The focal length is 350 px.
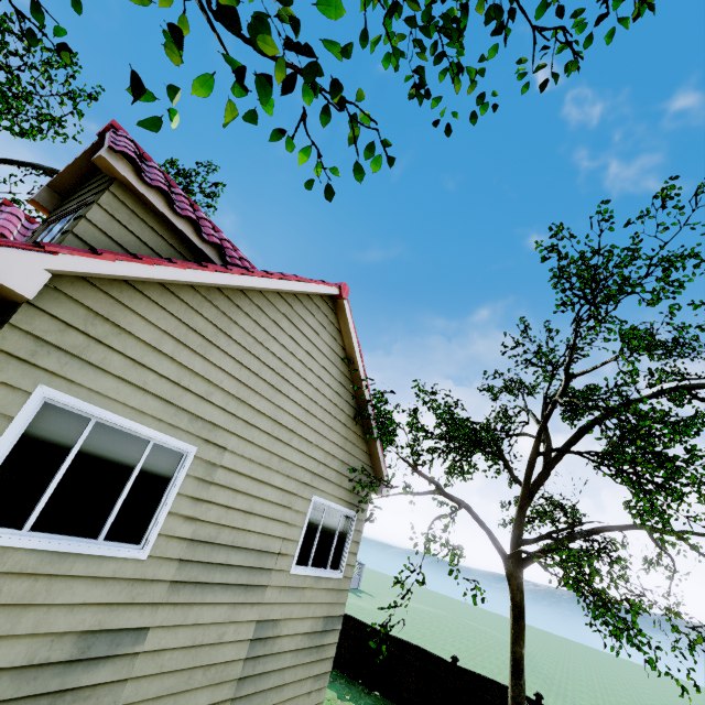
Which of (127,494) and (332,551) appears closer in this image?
(127,494)

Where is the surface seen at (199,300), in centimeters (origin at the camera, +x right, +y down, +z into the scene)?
(-216, -74, 498)

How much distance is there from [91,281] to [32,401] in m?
1.35

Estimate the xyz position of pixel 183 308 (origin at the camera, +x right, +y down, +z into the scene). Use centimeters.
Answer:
(-229, -59, 477)

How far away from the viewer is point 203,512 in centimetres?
500

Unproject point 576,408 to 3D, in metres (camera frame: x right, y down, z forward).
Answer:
(8.33, 2.07, 13.09)

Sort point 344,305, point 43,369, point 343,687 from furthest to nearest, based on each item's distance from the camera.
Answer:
point 343,687 > point 344,305 > point 43,369

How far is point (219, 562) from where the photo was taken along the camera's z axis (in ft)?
17.1

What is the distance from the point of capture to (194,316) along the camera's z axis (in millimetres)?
4910

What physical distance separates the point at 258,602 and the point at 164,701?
5.28ft

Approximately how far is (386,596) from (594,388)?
38.3 metres

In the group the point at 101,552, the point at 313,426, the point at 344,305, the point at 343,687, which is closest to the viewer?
the point at 101,552

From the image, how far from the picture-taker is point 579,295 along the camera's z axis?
27.7 feet

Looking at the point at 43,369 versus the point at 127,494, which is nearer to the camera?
the point at 43,369

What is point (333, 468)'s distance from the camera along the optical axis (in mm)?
7734

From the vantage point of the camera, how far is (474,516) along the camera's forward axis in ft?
32.8

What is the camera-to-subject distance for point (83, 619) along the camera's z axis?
3.77 metres

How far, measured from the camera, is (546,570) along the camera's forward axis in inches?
322

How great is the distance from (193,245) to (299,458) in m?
4.17

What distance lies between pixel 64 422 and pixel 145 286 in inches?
68.5

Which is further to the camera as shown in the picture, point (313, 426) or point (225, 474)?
point (313, 426)

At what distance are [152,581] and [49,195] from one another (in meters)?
5.90

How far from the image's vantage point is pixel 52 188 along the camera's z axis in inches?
219
